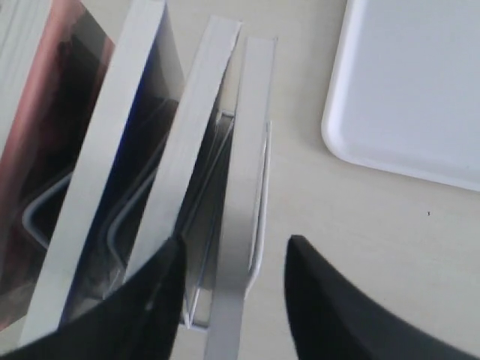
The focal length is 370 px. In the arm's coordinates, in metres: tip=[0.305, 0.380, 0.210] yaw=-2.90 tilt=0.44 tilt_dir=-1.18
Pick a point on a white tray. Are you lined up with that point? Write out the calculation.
White tray: at (402, 114)
Where the gripper would land: (237, 262)
Gap right in the picture ≈ 0.134 m
Gap up in the picture ≈ 0.096 m
Picture right, in the arm's axes = (cos(yaw), sin(yaw)) = (cos(-2.90), sin(-2.90)) = (-0.971, -0.239)
Picture up, in the arm's axes = (-sin(yaw), cos(yaw)) = (0.239, -0.971)
Move = gap right × picture right + gap up × picture up = 0.134 × (-0.971, -0.239) + 0.096 × (0.239, -0.971) = (-0.107, -0.125) m
Target = tip + move = (0.305, 0.380) + (-0.107, -0.125) = (0.198, 0.255) m
Length of the move = √((-0.107)² + (-0.125)²) = 0.165 m
Lined up (within 0.02 m)? 0.165 ≥ 0.02, so no
